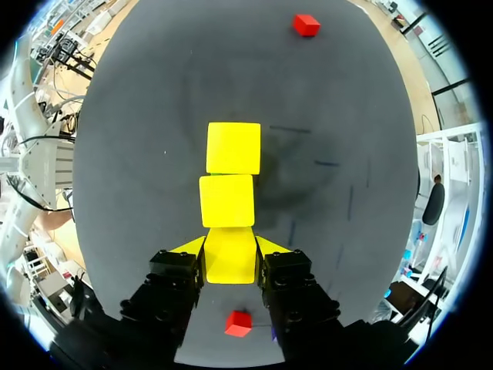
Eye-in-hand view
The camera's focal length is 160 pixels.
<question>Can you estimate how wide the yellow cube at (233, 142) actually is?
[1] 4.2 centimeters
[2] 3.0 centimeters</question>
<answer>[2] 3.0 centimeters</answer>
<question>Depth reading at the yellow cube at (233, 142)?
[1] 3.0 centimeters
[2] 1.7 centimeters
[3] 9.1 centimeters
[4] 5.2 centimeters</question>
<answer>[3] 9.1 centimeters</answer>
